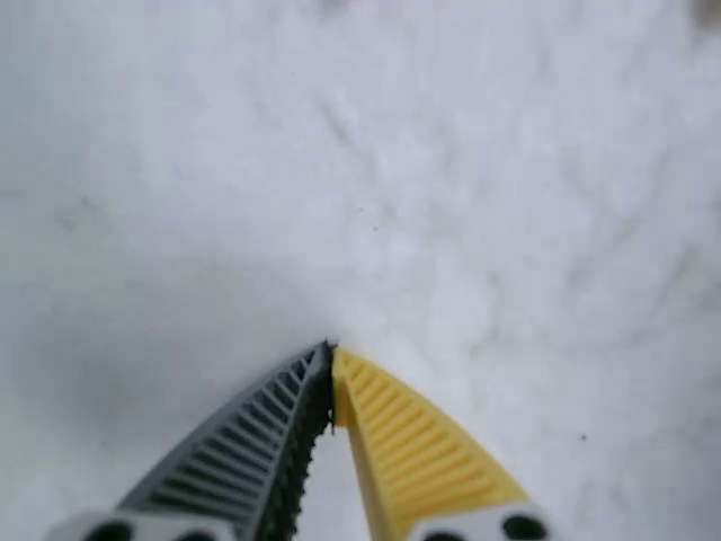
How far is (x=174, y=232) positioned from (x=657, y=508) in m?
0.139

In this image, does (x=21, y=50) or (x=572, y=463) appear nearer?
(x=21, y=50)

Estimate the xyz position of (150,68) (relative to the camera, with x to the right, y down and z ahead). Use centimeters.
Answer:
(-4.4, -4.3, 10.7)

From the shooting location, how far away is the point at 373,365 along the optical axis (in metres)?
0.115

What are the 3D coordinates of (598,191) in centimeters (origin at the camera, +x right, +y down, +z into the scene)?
(5.1, -1.7, 11.0)

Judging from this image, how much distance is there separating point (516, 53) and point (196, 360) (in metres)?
0.100

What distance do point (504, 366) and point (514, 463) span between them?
2.7 cm

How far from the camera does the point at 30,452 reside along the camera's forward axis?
135 millimetres

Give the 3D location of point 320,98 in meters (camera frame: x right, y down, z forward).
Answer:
(-0.008, -0.036, 0.107)

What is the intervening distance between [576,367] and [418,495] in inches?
2.27

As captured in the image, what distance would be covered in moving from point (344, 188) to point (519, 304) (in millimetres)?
48

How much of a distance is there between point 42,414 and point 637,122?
0.157 meters

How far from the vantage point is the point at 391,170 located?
11.1 centimetres

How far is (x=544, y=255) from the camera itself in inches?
4.50

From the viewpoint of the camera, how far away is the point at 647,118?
105 mm

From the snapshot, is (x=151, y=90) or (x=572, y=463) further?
(x=572, y=463)

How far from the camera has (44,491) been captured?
0.138 m

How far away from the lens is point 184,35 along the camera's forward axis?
4.13 inches

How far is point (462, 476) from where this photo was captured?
0.087 m

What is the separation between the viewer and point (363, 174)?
111 millimetres
